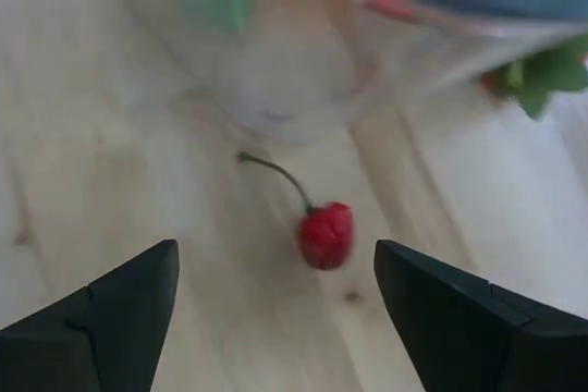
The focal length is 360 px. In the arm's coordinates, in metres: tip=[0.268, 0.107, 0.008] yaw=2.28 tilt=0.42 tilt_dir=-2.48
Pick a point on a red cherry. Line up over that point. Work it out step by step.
Red cherry: pixel (326, 235)
Where the gripper would land: (280, 248)
Error right in the picture ≈ 0.014 m
Error up in the picture ≈ 0.005 m
Picture right, in the arm's axes = (cos(yaw), sin(yaw)) = (cos(2.28), sin(2.28)) = (-0.651, 0.759)
Picture up, in the arm's axes = (-sin(yaw), cos(yaw)) = (-0.759, -0.651)
Move = error right · picture right + error up · picture up = 0.014 · (-0.651, 0.759) + 0.005 · (-0.759, -0.651) = (-0.013, 0.007) m
New position = tip + move = (0.268, 0.107) + (-0.013, 0.007) = (0.255, 0.114) m
Length of the move = √((-0.013)² + 0.007²) = 0.015 m
Already lined up (within 0.02 m)? 0.015 < 0.02, so yes
